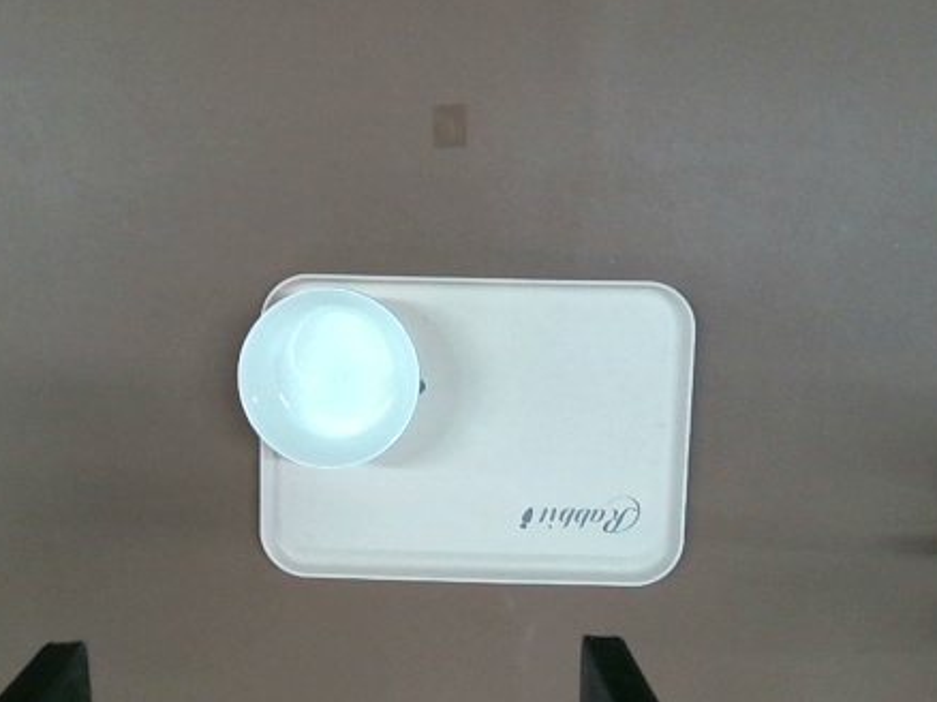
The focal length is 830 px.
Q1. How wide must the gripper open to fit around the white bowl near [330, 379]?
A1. 12.2 cm wide.

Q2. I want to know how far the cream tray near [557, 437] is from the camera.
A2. Depth: 59.8 cm.

